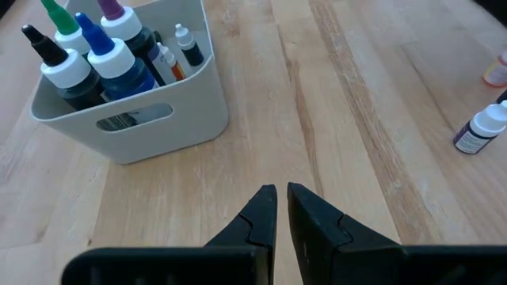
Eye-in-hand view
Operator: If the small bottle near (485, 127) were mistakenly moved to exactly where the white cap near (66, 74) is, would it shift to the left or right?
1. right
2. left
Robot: 2
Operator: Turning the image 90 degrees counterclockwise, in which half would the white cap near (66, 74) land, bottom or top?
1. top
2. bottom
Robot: 2
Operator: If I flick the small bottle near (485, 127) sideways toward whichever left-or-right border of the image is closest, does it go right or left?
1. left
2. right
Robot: 2
